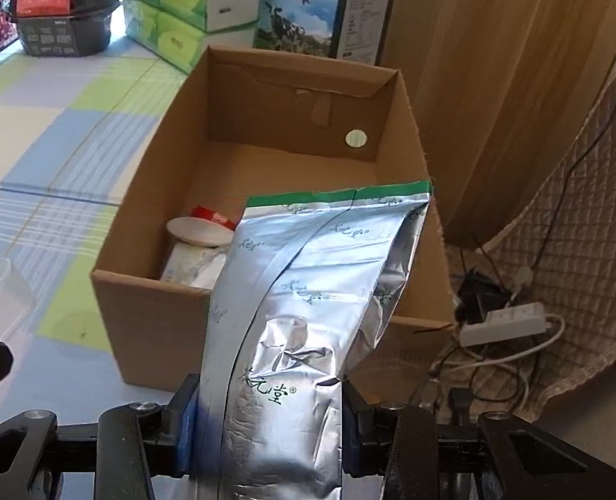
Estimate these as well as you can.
Check whether the distance from the camera to pixel <481, 160> exceeds 60 inches.
Answer: no
Pixel <165, 322> further away than pixel <413, 466>?
Answer: yes
Hey, which is nearer the camera, pixel <439, 289> or pixel <532, 219>? Reply in plain English.
Answer: Of pixel <439, 289> and pixel <532, 219>, the lower depth value goes to pixel <439, 289>.
Pixel <20, 207> is how far from the camera? I need it in inches. Reply in plain English.
Answer: In camera coordinates, pixel <20, 207> has a depth of 18.1 inches.
In this picture, how far from the camera is pixel <145, 327>? I need it in inches. Reply in plain English.
Answer: Pixel <145, 327> sits 11.1 inches from the camera.
What is the direct line distance between pixel <532, 219> and pixel <20, 207>? I need it in inches. Reply in plain English.
Answer: The distance of pixel <532, 219> from pixel <20, 207> is about 34.5 inches.
